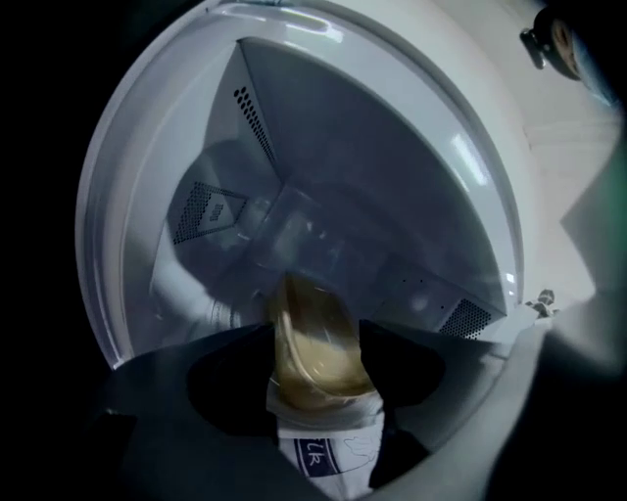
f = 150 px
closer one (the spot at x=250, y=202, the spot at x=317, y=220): the spot at x=250, y=202
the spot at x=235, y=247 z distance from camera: 0.231 meters
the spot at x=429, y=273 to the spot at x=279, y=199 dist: 0.301 meters
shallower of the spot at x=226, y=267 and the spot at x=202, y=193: the spot at x=202, y=193
